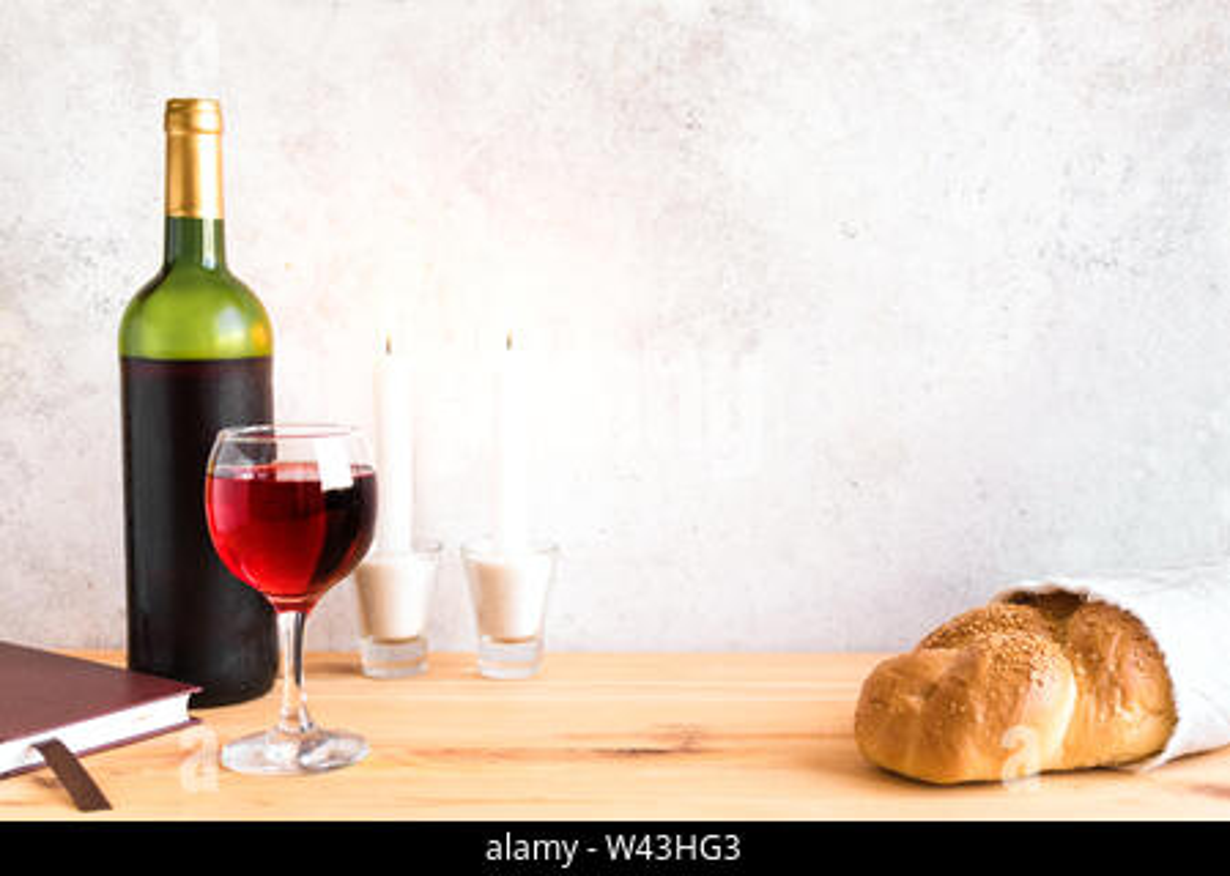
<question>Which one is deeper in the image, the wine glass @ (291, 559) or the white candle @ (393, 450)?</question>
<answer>The white candle is deeper.</answer>
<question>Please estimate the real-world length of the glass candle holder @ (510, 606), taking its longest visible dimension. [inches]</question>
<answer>I'd guess 2.7 inches.</answer>
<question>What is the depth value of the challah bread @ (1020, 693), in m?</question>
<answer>Looks like 0.901 metres.</answer>
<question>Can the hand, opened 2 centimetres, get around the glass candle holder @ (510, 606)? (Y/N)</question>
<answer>N</answer>
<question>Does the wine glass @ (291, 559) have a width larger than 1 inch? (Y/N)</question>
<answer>Y</answer>
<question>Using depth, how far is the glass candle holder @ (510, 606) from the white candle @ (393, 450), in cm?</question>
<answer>Just about 10.6 centimetres.</answer>
